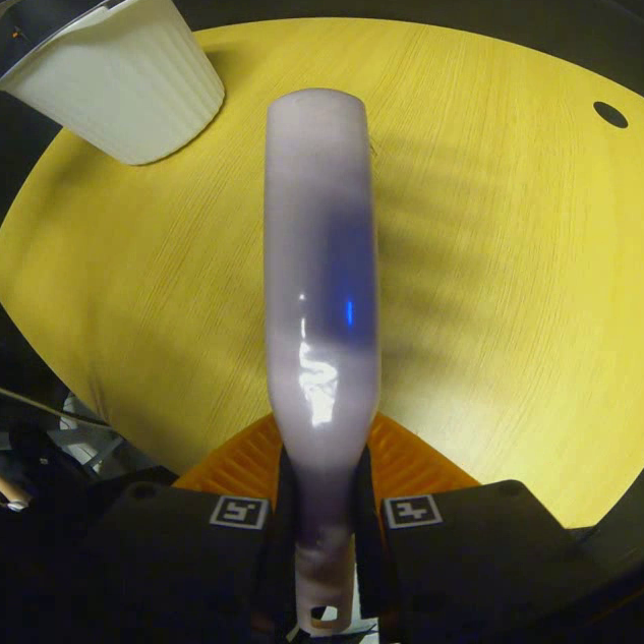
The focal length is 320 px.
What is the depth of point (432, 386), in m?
0.186
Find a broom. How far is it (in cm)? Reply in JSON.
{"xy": [319, 287], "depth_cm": 9.1}
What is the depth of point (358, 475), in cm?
9.0
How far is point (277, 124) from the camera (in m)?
0.100
